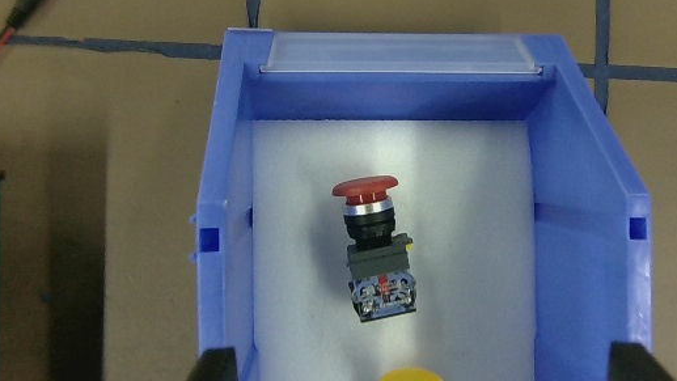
Prompt: How far apart are the jaw tips and the blue bin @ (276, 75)? No need to be exact.
Response: around 228 mm

Prompt: How far should you strafe to line up with the white foam? No need to be exact.
Response: 48 mm to the right

Prompt: Checking: how far is the white foam from my camera right now? No need to be exact.
Response: around 412 mm

